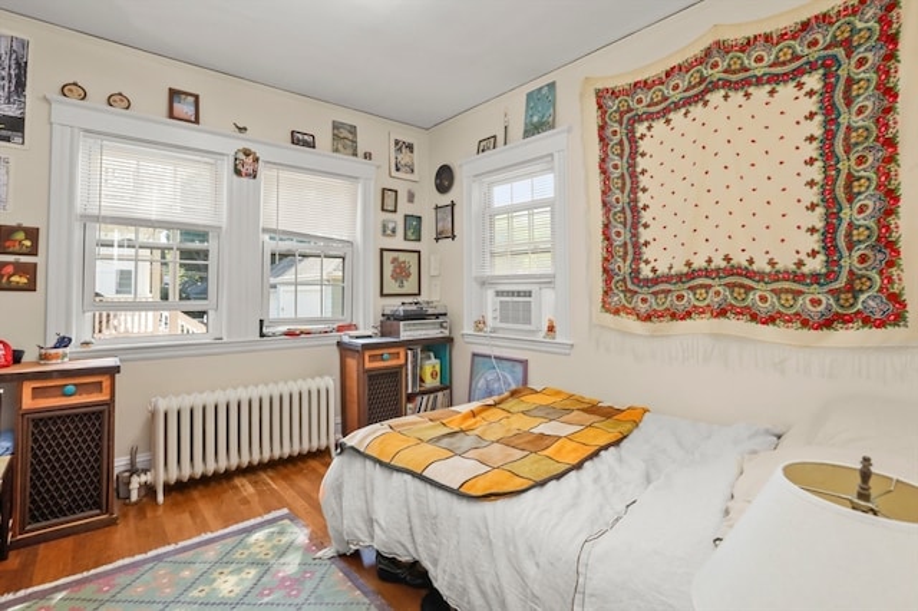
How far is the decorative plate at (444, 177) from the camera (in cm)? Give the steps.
Opposite edges: (444, 163), (444, 194)
Real size ≈ 25.7 cm
Apparent size = 194 - 163 = 31 px
Focal length ≈ 460 px
Depth = focal length * real size / apparent size = 460 * 25.7 / 31 = 381.4 cm
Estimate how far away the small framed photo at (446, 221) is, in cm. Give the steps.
Opposite edges: (451, 201), (452, 240)
Real size ≈ 32.6 cm
Apparent size = sqrt((452 - 451)^2 + (240 - 201)^2) = 39 px
Depth = focal length * real size / apparent size = 460 * 32.6 / 39 = 384.5 cm
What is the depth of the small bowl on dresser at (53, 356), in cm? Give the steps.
Opposite edges: (38, 355), (68, 355)
Real size ≈ 15.5 cm
Apparent size = 68 - 38 = 30 px
Depth = focal length * real size / apparent size = 460 * 15.5 / 30 = 237.7 cm
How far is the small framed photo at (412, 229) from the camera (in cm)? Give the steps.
Opposite edges: (412, 214), (412, 241)
Real size ≈ 23.3 cm
Apparent size = 241 - 214 = 27 px
Depth = focal length * real size / apparent size = 460 * 23.3 / 27 = 397.0 cm
